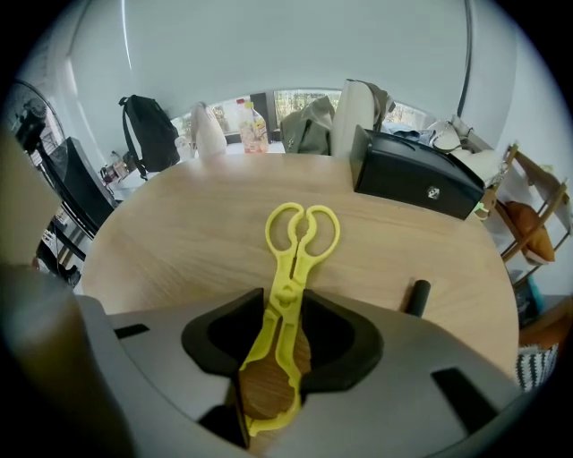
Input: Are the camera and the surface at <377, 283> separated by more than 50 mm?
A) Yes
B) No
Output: A
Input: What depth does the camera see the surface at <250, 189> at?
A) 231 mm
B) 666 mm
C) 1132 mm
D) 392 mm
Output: A
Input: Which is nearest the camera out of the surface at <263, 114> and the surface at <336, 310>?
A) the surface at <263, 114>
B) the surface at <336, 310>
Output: B
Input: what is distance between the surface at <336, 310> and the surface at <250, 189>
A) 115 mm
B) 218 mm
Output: B
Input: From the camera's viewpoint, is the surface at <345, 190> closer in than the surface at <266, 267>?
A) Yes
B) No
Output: B
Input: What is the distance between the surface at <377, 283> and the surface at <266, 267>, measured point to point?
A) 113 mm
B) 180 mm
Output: A
